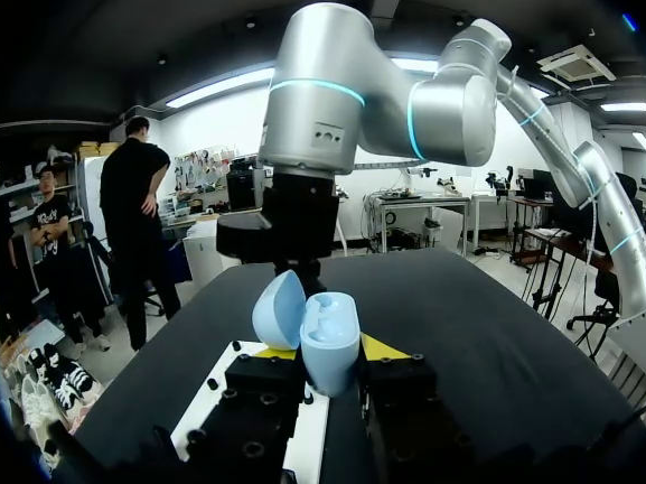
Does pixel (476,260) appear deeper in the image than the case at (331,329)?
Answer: Yes.
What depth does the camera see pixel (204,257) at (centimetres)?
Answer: 210.4 cm.
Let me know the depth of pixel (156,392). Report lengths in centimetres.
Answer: 21.0 cm.
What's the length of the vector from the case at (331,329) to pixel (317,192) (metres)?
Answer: 0.142 m.
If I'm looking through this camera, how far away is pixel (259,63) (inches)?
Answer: 92.1 in.
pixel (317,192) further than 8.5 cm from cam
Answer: Yes.
